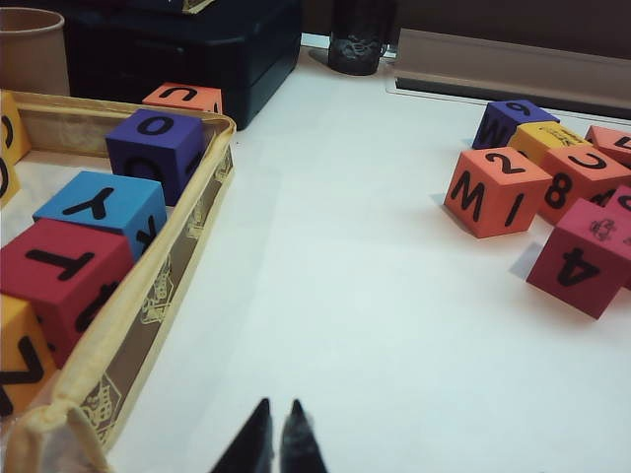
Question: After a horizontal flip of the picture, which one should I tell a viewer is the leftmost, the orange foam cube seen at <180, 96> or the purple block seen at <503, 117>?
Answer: The purple block.

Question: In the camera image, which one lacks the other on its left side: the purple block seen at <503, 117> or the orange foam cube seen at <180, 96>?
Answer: The orange foam cube.

